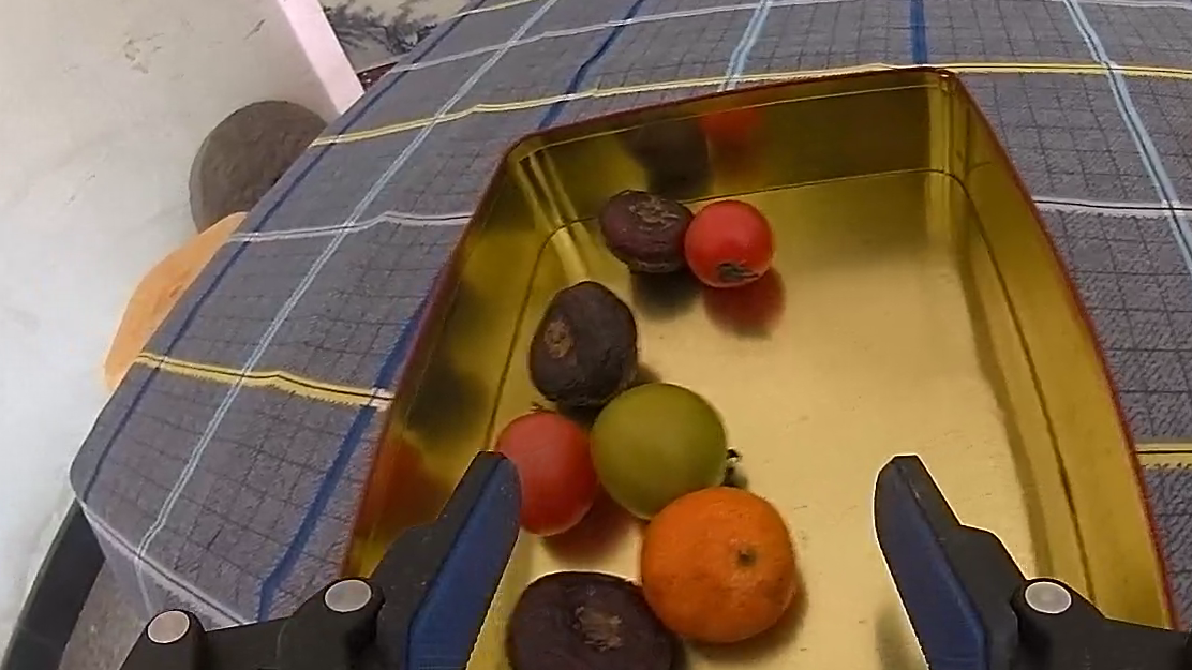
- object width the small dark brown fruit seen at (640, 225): 3.1 centimetres.
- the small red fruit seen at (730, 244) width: 3.0 centimetres.
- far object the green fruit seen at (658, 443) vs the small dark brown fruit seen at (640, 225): The small dark brown fruit.
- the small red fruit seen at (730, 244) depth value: 21.9 centimetres.
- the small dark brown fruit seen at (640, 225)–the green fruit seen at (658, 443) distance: 9.6 centimetres.
